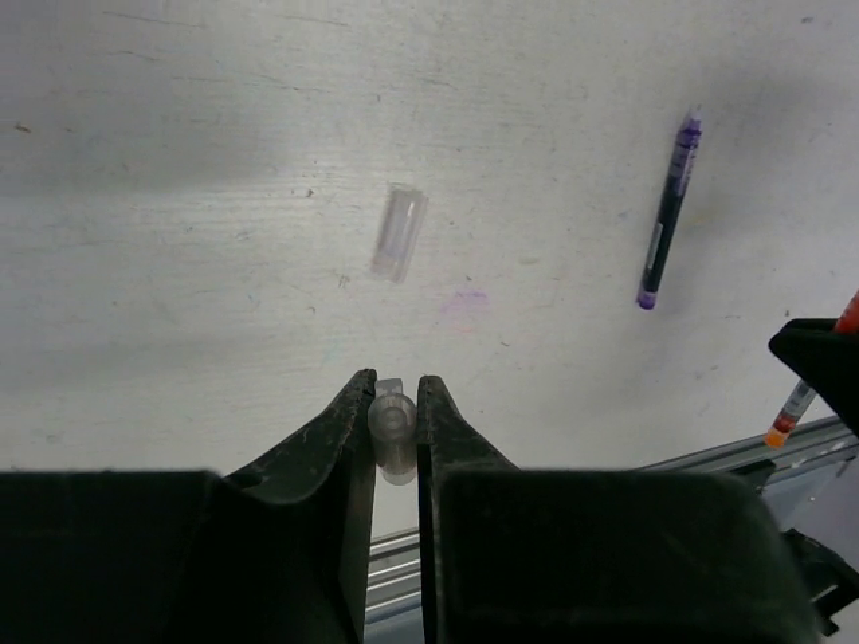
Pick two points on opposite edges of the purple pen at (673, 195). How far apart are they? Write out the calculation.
Real span: about 11.6 cm
Edge pixels: (645, 307), (695, 109)
Apparent span = sqrt((695 - 645)^2 + (307 - 109)^2) = 204 px
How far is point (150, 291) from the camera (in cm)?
20.9
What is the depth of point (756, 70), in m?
0.270
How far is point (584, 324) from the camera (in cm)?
32.6
